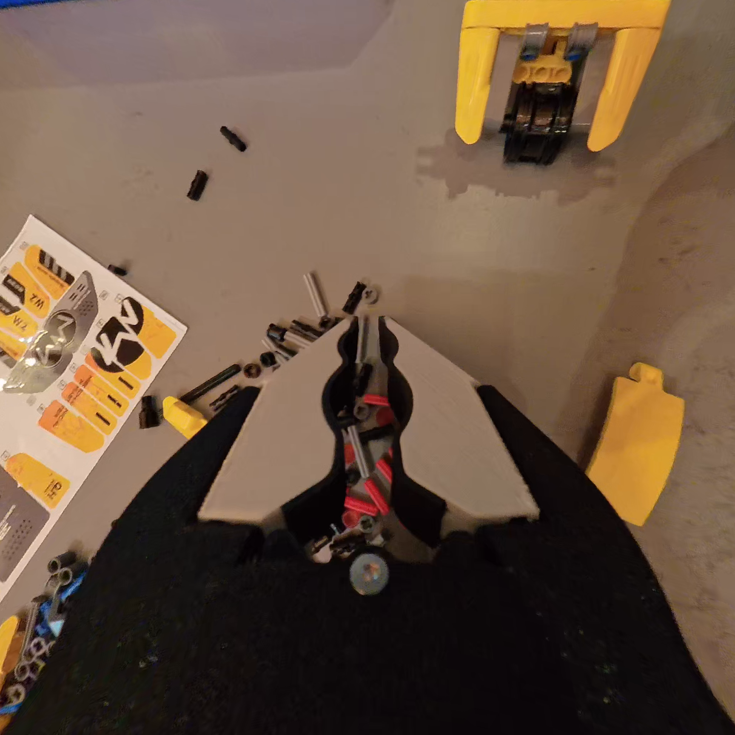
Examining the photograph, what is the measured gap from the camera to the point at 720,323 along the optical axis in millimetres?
141

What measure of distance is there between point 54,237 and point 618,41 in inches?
11.35

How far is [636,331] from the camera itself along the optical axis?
0.146m

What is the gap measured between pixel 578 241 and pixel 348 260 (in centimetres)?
10.7

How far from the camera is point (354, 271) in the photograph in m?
0.169

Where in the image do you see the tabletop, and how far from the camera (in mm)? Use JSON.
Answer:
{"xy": [405, 221], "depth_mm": 167}

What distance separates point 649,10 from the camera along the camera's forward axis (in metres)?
0.115

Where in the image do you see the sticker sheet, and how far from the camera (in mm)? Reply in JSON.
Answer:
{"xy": [51, 367], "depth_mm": 190}

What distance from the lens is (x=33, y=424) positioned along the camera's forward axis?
0.187 meters

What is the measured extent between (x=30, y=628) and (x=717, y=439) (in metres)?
0.318

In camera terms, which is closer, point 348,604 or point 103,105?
point 348,604

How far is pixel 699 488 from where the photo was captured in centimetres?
13.7

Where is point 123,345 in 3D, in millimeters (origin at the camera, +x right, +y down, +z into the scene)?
(-130, -13, 184)

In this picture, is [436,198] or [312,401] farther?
[436,198]

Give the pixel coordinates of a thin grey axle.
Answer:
(362, 340)

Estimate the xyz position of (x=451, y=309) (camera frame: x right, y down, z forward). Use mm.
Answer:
(40, -28, 160)

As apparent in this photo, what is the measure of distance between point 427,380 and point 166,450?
0.145 metres

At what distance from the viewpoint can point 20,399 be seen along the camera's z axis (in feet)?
0.623

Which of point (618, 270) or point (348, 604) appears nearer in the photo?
point (348, 604)

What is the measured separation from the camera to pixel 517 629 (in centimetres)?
4.7
